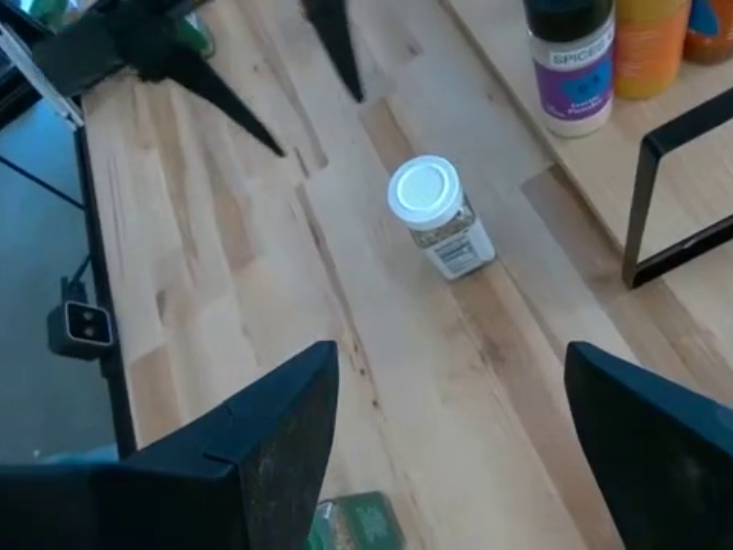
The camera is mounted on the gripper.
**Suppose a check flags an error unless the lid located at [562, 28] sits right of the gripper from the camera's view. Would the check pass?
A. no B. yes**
B.

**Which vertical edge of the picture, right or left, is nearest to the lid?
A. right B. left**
A.

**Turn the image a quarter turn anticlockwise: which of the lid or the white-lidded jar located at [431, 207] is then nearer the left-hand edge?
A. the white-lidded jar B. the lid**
B.

